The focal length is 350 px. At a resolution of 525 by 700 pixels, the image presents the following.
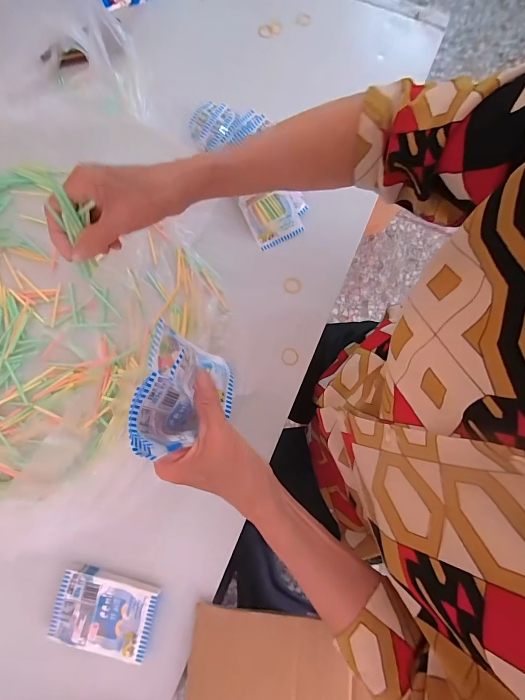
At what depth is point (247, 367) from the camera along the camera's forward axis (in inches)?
16.92

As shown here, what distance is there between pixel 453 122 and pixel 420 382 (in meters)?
0.189

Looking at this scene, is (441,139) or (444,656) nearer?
(444,656)

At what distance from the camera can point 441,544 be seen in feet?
0.757

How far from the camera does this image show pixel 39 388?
1.349ft

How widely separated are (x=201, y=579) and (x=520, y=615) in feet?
0.982

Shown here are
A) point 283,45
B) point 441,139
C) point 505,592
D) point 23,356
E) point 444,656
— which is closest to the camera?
point 505,592

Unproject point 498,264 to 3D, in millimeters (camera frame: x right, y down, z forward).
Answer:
(147, -54, 233)

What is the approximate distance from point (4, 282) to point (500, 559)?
0.560 meters

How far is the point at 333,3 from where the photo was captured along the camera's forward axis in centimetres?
59.2

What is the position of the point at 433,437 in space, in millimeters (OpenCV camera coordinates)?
(117, 61, 252)

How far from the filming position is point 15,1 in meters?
0.685

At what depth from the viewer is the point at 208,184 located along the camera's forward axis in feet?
1.030

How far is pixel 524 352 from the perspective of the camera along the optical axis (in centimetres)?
22.0

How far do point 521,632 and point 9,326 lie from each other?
0.538 metres

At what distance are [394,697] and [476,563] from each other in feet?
0.467

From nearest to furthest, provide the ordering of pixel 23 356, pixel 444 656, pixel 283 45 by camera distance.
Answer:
pixel 444 656
pixel 23 356
pixel 283 45

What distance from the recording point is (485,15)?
1.599 metres

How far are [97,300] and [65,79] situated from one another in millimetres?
366

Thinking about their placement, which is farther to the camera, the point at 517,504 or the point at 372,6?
the point at 372,6

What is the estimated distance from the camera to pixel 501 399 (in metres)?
0.222

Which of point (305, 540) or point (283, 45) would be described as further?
point (283, 45)

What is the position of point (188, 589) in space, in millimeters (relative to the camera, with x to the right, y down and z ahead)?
(-83, 264, 380)
